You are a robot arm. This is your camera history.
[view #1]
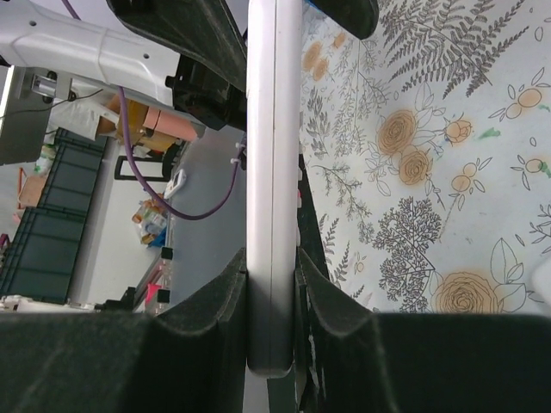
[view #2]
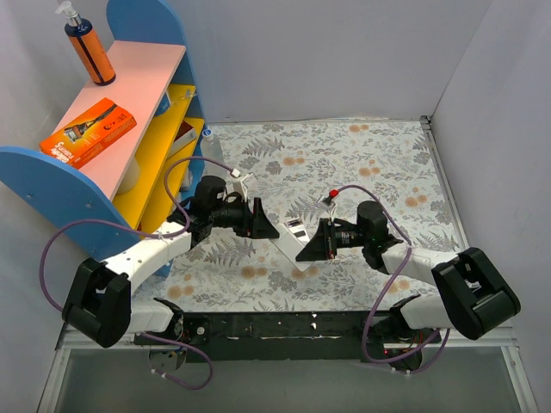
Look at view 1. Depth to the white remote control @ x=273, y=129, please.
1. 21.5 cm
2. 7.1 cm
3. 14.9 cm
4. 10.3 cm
4
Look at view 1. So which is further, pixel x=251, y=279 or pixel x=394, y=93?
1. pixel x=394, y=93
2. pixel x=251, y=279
1
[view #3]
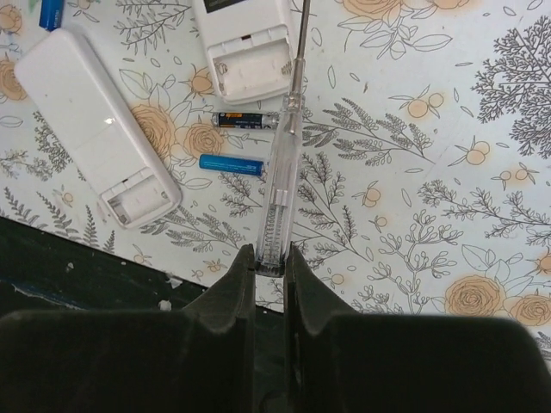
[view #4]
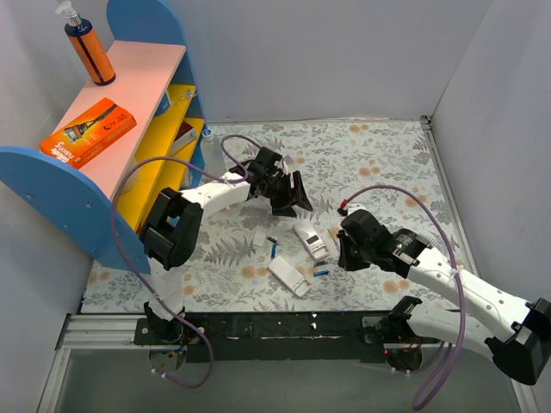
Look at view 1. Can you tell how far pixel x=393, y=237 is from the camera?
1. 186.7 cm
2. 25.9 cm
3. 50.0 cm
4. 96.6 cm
2
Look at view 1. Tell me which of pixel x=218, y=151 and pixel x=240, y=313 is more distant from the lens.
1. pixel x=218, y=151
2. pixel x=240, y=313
1
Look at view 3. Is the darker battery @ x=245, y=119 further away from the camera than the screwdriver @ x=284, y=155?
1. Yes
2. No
1
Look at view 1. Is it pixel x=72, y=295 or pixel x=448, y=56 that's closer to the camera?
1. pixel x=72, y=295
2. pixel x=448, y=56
2
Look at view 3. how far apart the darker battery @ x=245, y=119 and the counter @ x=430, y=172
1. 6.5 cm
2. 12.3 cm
2
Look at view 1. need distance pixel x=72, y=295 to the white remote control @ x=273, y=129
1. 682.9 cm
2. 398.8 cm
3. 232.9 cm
3
